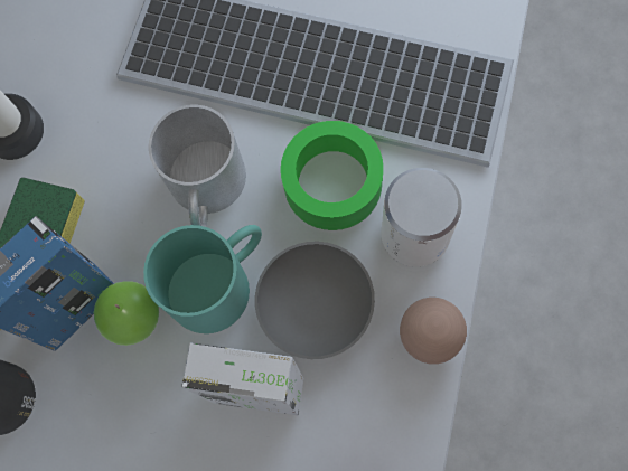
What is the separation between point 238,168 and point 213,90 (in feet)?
0.393

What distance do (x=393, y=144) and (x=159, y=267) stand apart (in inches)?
11.44

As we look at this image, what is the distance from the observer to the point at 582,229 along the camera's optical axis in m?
1.843

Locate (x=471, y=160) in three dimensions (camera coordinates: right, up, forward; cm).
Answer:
(17.2, 8.2, 91.1)

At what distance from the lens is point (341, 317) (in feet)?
2.876

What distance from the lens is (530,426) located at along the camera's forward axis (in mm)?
1733

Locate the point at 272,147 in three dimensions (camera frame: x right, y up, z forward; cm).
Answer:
(-4.6, 9.9, 93.7)

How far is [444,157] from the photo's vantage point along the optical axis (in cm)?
92.2

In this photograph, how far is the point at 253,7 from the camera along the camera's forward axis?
97.2cm

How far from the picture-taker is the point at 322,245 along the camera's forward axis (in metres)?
0.868

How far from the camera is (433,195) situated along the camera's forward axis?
0.797 metres

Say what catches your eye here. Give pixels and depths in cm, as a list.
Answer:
- ball (433,330): 80.6 cm
- keyboard (318,71): 94.2 cm
- bowl (315,300): 88.3 cm
- can (420,216): 79.2 cm

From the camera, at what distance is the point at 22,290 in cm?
72.8
